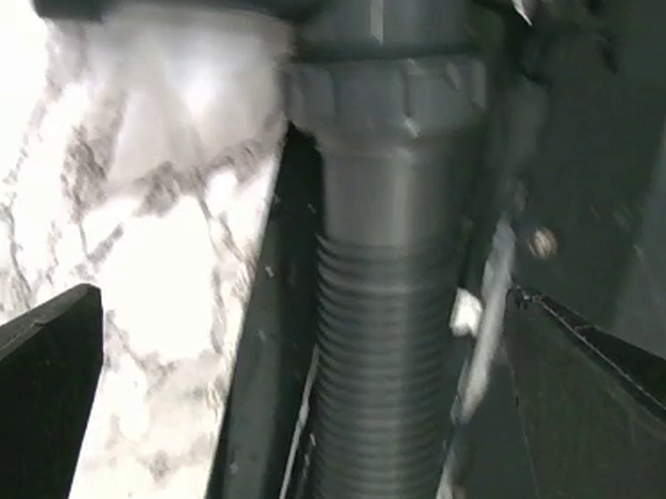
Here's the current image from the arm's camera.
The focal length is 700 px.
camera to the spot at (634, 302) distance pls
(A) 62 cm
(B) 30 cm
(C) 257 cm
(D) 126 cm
(B)
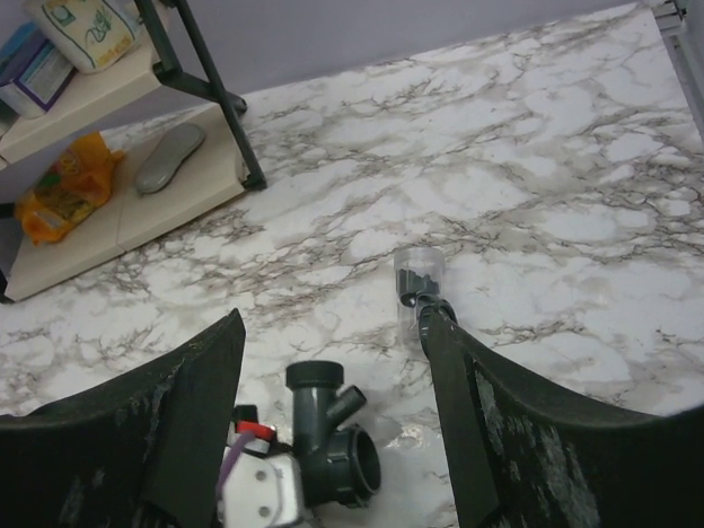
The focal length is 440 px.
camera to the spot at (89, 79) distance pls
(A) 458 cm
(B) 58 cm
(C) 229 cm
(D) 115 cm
(B)
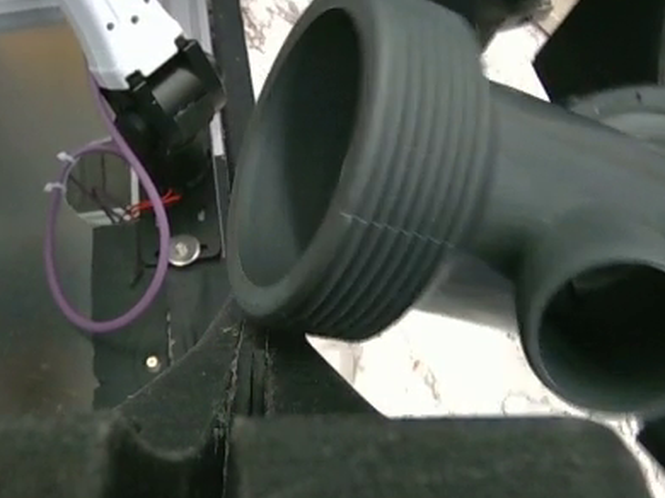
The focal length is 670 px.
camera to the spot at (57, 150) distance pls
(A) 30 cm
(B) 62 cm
(B)
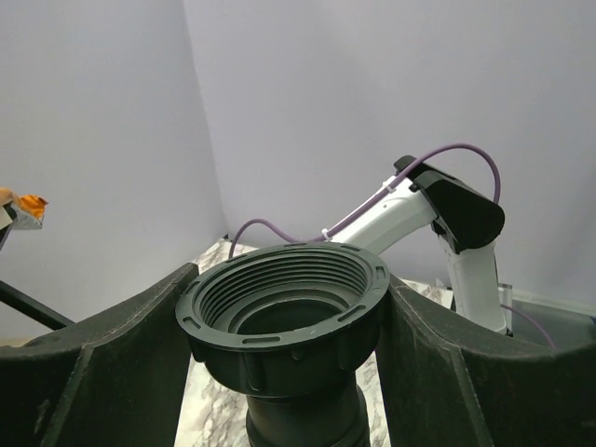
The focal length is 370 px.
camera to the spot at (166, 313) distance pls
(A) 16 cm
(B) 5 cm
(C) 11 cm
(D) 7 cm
(C)
